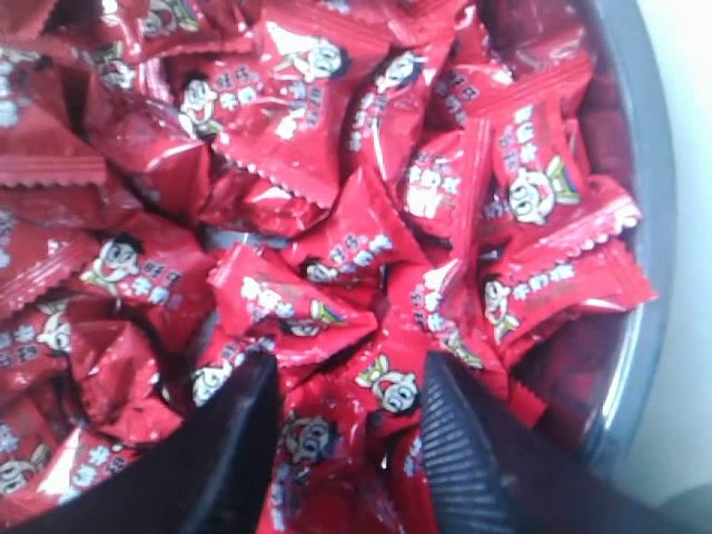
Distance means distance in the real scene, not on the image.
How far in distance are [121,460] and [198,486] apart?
6.9cm

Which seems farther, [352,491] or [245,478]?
[352,491]

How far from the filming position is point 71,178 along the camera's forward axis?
0.355ft

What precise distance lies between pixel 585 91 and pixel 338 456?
97 mm

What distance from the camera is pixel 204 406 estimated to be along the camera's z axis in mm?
90

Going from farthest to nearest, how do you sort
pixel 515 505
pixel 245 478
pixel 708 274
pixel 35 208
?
pixel 708 274
pixel 35 208
pixel 245 478
pixel 515 505

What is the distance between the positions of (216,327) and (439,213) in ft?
0.195

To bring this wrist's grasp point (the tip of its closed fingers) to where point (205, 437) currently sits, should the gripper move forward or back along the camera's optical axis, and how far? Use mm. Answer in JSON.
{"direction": "back", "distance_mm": 39}

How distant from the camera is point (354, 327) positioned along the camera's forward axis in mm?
126

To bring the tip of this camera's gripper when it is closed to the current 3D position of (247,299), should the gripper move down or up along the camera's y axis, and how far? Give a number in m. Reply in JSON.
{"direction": "up", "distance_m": 0.019}

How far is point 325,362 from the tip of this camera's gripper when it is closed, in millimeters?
13

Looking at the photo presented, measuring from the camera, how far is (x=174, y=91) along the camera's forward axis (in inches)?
5.31

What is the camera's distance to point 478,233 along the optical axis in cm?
12.7

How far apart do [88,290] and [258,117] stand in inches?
2.16

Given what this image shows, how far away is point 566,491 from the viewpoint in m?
0.068

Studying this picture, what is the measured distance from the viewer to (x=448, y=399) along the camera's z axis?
0.310 ft

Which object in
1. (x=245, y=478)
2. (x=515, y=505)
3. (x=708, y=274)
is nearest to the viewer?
(x=515, y=505)

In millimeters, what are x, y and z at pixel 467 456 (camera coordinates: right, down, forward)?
(17, 32, 83)

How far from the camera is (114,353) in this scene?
113 mm

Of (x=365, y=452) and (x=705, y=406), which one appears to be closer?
(x=365, y=452)

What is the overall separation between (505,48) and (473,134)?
0.99 inches

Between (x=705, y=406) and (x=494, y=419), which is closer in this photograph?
(x=494, y=419)

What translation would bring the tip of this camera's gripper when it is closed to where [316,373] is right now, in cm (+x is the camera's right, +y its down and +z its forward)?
(-0.9, -0.1, 1.2)

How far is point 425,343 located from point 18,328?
0.300 feet

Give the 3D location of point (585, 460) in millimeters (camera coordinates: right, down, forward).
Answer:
(47, 44, 112)

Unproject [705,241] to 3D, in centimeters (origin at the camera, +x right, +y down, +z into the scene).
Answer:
(9.6, 0.0, 15.1)

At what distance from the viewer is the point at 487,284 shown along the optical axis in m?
0.130
